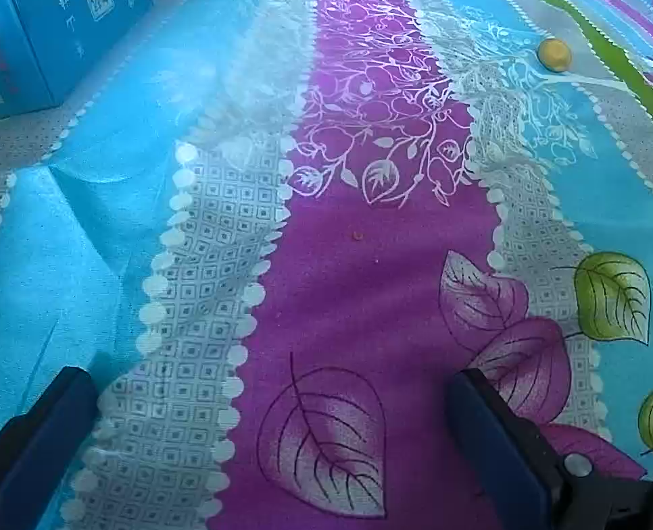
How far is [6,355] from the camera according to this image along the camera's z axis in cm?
9.3

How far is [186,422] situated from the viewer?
9.1 centimetres

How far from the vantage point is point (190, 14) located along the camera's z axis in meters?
0.245

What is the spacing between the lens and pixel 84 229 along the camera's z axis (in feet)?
0.378

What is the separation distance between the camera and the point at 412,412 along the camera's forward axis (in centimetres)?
10.0

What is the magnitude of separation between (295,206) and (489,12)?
295 mm

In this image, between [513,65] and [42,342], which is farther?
[513,65]

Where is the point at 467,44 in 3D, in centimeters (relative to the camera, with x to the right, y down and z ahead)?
(10.0, -14.5, 23.9)

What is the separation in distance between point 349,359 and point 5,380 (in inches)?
3.87

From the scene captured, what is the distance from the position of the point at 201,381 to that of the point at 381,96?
0.494ft

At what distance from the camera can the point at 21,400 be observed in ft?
0.284

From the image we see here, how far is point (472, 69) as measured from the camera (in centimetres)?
21.6

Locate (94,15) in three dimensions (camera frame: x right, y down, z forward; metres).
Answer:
(-0.135, -0.154, 0.189)

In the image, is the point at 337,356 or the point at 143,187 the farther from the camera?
the point at 143,187

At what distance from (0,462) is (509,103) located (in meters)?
0.246

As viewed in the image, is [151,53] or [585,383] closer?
[585,383]

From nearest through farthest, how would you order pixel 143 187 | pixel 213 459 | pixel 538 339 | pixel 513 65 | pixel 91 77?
1. pixel 213 459
2. pixel 538 339
3. pixel 143 187
4. pixel 91 77
5. pixel 513 65

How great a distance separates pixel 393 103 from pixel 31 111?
18.4cm

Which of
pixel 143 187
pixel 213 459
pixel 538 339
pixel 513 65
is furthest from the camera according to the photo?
pixel 513 65

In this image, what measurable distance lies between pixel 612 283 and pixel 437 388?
72 millimetres

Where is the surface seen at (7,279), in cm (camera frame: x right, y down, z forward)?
(-10.3, 0.5, 10.6)

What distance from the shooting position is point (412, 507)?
0.085m

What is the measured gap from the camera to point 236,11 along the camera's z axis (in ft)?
0.804
